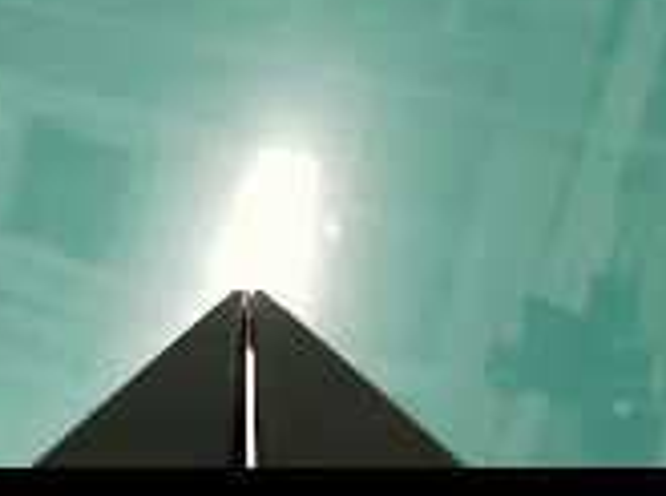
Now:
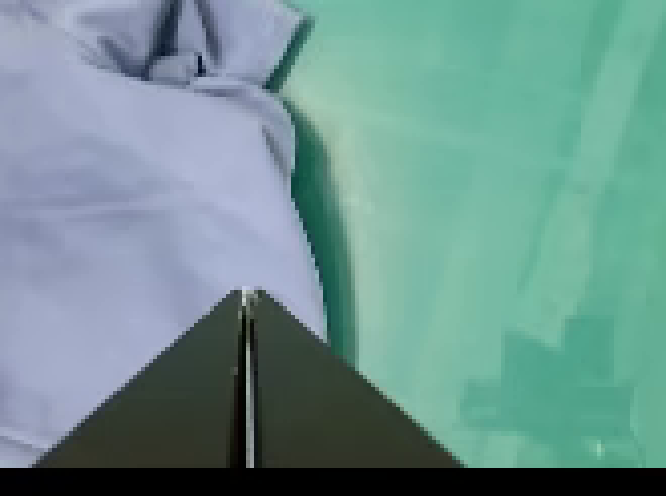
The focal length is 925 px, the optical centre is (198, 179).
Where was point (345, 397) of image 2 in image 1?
on the gripper
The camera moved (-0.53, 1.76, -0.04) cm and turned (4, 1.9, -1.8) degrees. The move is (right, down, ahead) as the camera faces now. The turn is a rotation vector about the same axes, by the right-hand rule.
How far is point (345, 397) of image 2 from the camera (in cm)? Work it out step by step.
Same point in image 1: it moves with the camera, so can't triangulate
Depth ~ 12.0 cm
